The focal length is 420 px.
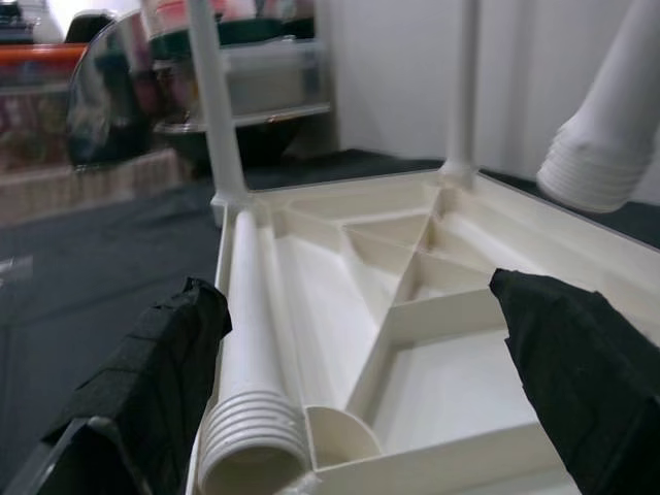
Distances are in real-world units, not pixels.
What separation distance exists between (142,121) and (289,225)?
0.854 meters

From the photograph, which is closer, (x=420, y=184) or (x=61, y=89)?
(x=420, y=184)

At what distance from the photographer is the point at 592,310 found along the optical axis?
7.4 cm

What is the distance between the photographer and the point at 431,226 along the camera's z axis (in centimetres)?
43.1

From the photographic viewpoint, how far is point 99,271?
1.544 feet

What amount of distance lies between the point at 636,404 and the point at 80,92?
1.245 m

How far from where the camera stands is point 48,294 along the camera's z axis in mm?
431

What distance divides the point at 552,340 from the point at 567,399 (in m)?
0.011

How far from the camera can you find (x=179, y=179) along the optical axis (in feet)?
3.546

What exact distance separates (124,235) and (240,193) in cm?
17.5

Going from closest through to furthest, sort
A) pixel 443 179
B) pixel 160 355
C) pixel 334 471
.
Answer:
pixel 160 355 → pixel 334 471 → pixel 443 179

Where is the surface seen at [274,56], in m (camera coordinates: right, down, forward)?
(-0.127, -0.411, 0.901)

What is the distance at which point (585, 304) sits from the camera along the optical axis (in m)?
0.075

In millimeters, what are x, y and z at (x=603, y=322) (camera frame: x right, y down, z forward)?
(46, 13, 71)

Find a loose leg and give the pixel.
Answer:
[248,339]

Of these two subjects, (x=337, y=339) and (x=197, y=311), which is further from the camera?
(x=337, y=339)

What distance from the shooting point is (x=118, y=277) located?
1.483ft

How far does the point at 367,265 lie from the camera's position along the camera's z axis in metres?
0.390
